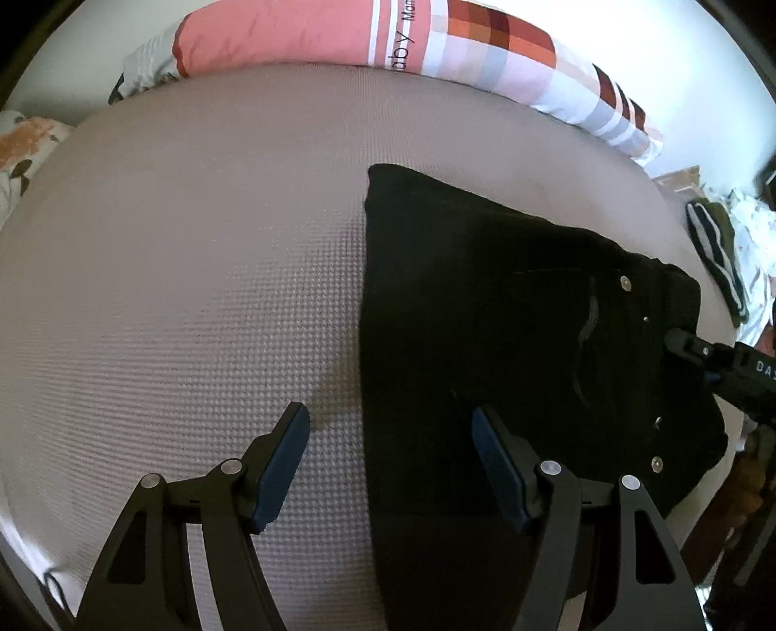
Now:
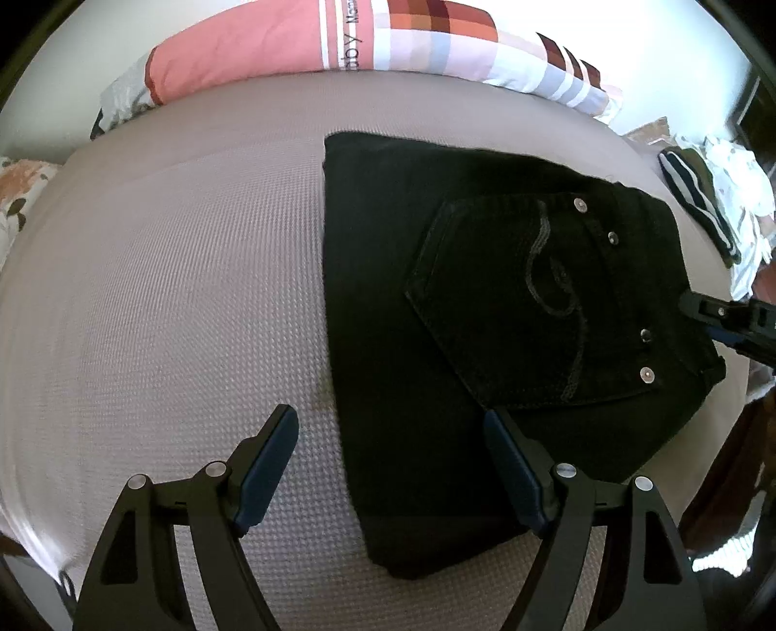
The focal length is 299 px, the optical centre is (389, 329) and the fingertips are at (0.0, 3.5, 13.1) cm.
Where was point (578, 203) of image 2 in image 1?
[623, 281]
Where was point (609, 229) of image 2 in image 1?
[645, 311]
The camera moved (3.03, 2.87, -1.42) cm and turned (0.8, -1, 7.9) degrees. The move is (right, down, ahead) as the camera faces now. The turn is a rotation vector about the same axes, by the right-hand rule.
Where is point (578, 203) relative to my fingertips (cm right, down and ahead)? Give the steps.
Match in image 1: (623, 281)
Lens distortion: too large to triangulate
Depth by eye ≈ 14.5 cm
Right of the camera ≈ 11.6 cm
Down from the camera ≈ -7.7 cm
Offset = (right, down, depth) - fingertips = (11.6, -7.7, 14.5) - (0.0, 3.5, 13.1) = (11.6, -11.2, 1.4) cm
Between the fingers? no
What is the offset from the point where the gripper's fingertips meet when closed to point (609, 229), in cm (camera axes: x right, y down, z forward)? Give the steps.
Match in image 1: (645, 311)
Lens distortion: too large to triangulate
Depth by eye ≈ 14.0 cm
Right of the camera ≈ 13.6 cm
Down from the camera ≈ -6.2 cm
Offset = (right, down, depth) - fingertips = (13.6, -6.2, 14.0) - (0.0, 3.5, 13.1) = (13.6, -9.7, 0.9) cm
Between the fingers? no
